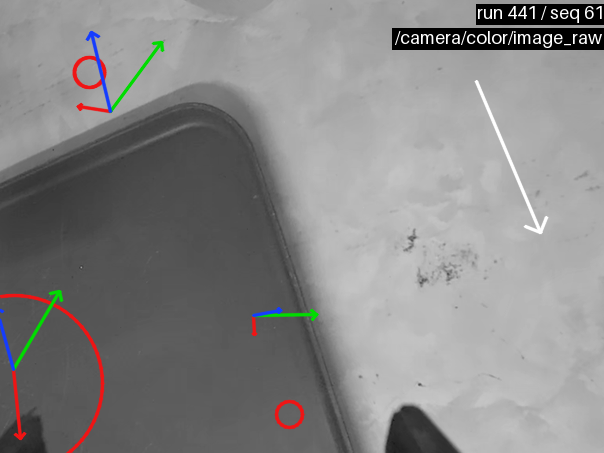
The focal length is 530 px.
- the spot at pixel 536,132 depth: 241 mm.
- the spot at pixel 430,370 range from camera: 250 mm.
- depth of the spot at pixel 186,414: 267 mm.
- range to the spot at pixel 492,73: 244 mm.
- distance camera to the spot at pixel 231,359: 263 mm.
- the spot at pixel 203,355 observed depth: 266 mm.
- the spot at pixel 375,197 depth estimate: 253 mm.
